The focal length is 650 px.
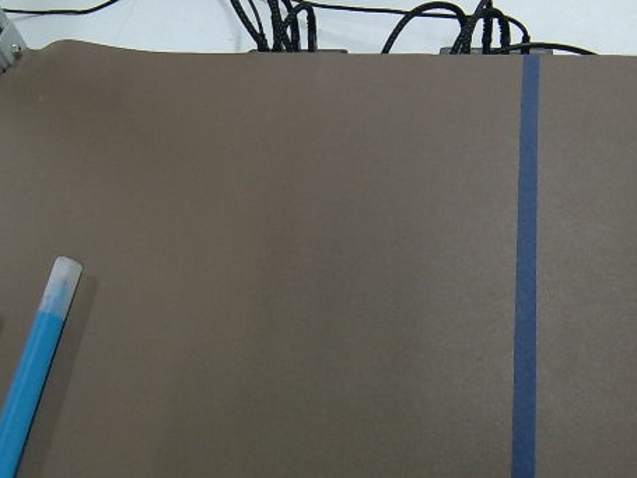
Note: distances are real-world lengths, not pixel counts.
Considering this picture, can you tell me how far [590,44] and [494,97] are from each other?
0.749 feet

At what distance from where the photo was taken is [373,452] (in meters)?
0.296

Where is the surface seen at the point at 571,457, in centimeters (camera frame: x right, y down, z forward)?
(11.1, 9.6, 28.4)

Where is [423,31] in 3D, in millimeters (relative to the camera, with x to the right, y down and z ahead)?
(99, -195, 615)

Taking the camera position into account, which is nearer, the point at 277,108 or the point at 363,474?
the point at 363,474

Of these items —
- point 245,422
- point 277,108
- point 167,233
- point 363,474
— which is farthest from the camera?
point 277,108

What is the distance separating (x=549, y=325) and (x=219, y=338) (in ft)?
0.549

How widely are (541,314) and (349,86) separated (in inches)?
7.81

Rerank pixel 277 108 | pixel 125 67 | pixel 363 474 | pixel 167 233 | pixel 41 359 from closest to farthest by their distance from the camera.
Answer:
pixel 363 474 → pixel 41 359 → pixel 167 233 → pixel 277 108 → pixel 125 67

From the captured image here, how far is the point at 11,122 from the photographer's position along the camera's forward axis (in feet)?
1.487

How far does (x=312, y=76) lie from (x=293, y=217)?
118mm

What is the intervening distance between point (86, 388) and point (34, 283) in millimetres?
81

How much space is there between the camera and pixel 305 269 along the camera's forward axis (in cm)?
35.6

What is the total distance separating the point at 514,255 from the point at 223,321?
0.520 ft

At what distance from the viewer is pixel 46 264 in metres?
0.380

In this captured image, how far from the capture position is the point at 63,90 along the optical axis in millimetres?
466

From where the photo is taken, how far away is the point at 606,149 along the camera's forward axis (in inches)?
14.82

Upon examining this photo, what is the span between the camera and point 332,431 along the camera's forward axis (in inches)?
11.94

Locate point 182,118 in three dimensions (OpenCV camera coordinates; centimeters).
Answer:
(-9.2, -8.1, 43.5)

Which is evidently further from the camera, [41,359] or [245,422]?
[41,359]

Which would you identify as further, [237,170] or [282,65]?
[282,65]

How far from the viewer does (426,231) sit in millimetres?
360

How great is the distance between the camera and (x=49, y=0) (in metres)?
0.726
